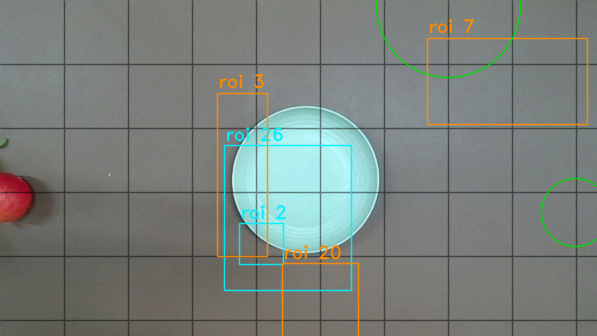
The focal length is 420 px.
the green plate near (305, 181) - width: 22.6 cm
